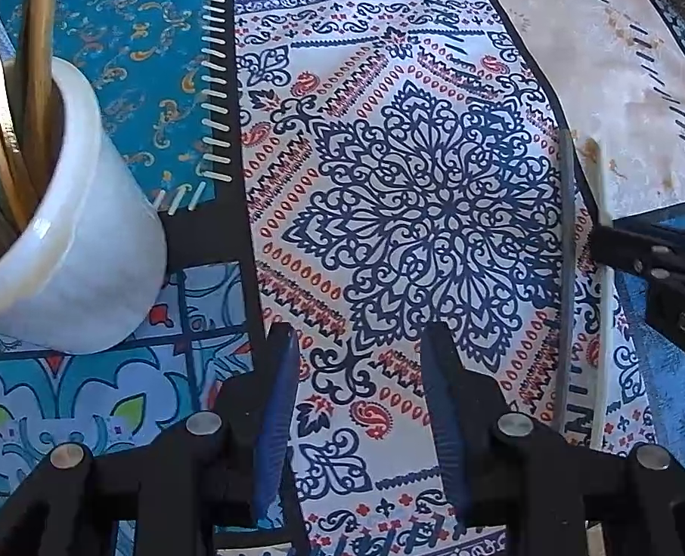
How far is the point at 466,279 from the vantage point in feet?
0.651

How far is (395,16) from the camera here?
0.795ft

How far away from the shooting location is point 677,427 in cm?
18.0

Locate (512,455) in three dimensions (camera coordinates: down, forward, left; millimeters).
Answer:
(32, 73, -29)

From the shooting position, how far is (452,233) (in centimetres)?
20.4

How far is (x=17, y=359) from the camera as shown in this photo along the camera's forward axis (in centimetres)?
17.7

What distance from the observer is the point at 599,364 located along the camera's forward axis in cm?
18.9

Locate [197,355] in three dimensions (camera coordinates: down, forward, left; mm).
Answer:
(33, 184, 60)

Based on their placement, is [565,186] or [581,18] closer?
[565,186]

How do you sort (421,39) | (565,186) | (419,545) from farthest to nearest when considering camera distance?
1. (421,39)
2. (565,186)
3. (419,545)

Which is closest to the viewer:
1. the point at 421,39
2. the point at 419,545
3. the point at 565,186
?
the point at 419,545

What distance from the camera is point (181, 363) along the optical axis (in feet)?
0.599

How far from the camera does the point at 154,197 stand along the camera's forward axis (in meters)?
0.203

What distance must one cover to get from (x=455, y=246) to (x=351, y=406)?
0.083m

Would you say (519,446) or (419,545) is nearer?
(519,446)

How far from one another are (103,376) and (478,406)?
0.159m

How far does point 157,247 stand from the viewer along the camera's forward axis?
0.181 meters

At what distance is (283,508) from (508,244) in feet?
0.494

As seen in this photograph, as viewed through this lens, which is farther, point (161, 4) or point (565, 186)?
point (161, 4)

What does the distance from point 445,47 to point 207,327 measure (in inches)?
7.70

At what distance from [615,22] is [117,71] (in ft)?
1.098

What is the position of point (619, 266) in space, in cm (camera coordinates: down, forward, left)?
(-0.2, 18.0, -12.2)

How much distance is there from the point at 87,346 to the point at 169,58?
161 millimetres
